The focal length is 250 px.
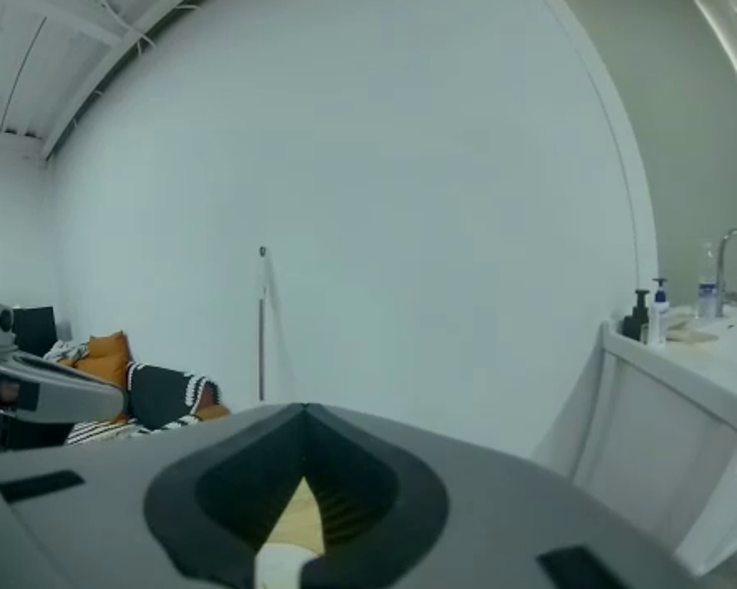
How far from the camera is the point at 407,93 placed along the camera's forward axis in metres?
0.64

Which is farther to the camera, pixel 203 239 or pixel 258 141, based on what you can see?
pixel 203 239

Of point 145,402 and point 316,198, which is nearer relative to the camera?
point 316,198

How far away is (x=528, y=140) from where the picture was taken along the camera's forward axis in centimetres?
60.1

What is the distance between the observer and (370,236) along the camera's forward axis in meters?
0.71

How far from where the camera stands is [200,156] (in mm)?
772

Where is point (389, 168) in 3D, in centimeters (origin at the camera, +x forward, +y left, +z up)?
(67.5, -6.9, 35.5)

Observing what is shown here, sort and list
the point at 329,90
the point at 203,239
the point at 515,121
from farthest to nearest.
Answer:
the point at 203,239 > the point at 329,90 > the point at 515,121

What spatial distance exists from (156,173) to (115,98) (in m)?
0.93

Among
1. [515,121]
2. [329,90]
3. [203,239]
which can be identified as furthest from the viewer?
[203,239]

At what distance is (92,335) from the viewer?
106.8 cm

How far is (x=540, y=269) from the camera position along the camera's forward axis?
63.9cm

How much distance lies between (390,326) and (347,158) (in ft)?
1.67

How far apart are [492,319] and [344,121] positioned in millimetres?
712

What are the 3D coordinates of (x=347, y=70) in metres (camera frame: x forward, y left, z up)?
(0.650, 0.031, 0.723)

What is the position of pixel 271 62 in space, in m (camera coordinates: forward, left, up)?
(0.680, 0.316, 0.877)

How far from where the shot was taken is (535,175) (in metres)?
0.61

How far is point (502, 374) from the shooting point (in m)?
0.69

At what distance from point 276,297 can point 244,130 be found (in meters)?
0.63

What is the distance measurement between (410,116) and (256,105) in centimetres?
55.4

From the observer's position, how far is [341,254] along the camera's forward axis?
2.382 feet

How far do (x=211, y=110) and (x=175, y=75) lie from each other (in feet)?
1.44

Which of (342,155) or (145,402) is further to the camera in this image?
(145,402)
